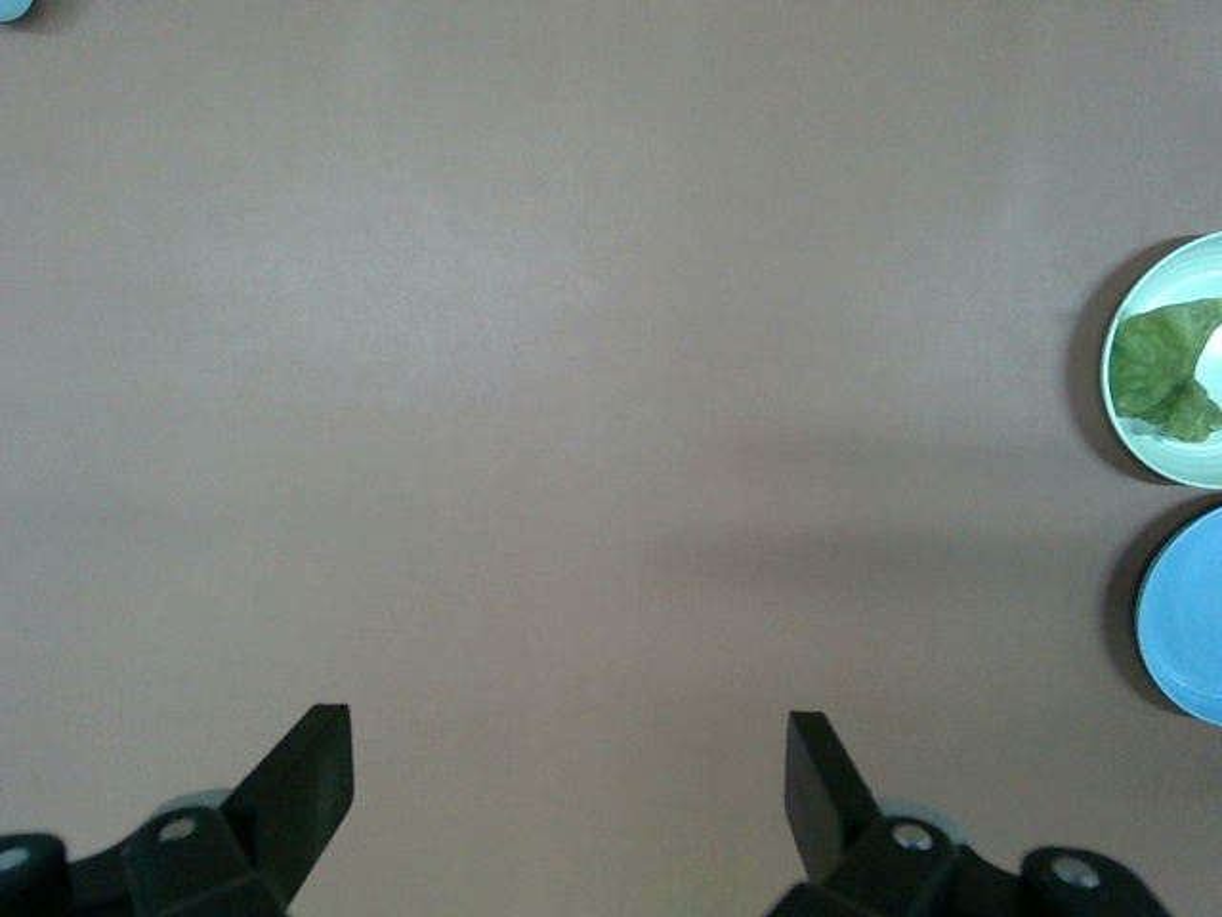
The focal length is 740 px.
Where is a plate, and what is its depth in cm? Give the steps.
Pixel: (1177, 602)
Edge pixels: (1179, 532), (1179, 705)
Size in the image = 705 - 532 = 173 px
Physical size: about 14.8 cm
Distance = focal length * physical size / size in the image = 740 * 14.8 / 173 = 63.3 cm
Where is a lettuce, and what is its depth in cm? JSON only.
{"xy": [1159, 342], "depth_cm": 55.7}
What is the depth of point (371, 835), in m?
0.670
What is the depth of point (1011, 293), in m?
0.586
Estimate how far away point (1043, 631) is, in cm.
62.6
